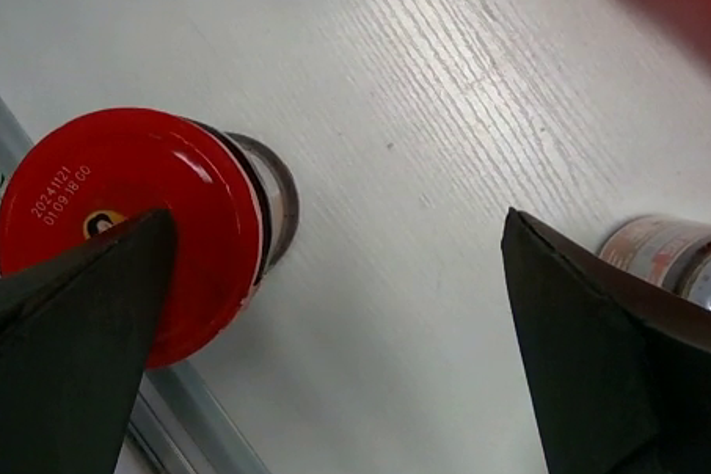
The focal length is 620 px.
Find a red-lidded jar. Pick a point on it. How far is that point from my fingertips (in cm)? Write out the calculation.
Where the fingertips would meet: at (336, 223), depth ≈ 14.9 cm
Red-lidded jar: at (113, 165), depth ≈ 15.1 cm
Forward = object depth - fingertip depth = 15.1 - 14.9 = 0.2 cm
Right of the fingertips ≈ -5.5 cm
Down from the fingertips ≈ -1.4 cm
Distance = √(forward² + right² + down²) = √(0.2² + (-5.5)² + (-1.4)²) = 5.7 cm
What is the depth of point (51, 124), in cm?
28.3
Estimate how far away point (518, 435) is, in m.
0.284
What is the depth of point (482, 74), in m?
0.287
